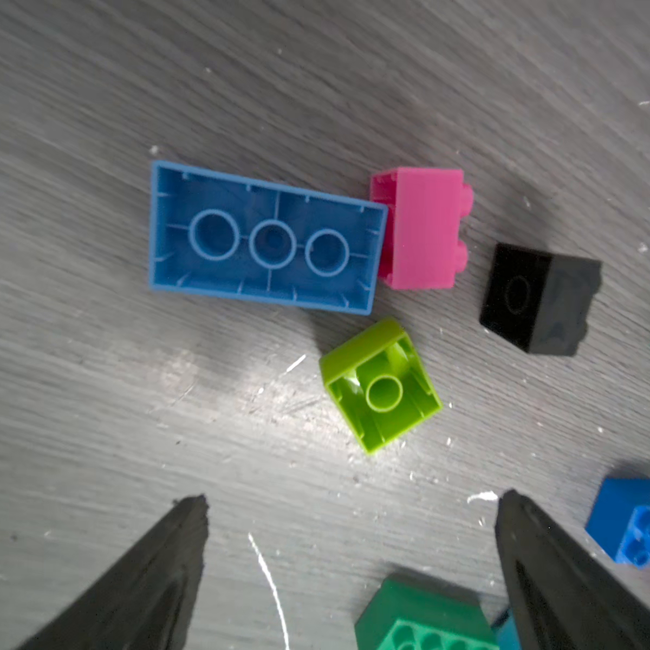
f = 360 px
In a depth map from this camera where larger values mean farther, would the pink brick near (427, 197) have a smaller value than the small blue brick near (636, 522)?
yes
To push the small blue brick near (636, 522) off the farther of the photo's left and right edges, which side of it do I poke, left or right?
right
With x increasing rightward, is the step dx from the image centre to the small blue brick near (636, 522) positive?
yes
Compared with the pink brick near (427, 197), does the small blue brick near (636, 522) have more room between it and the photo's bottom edge?
no
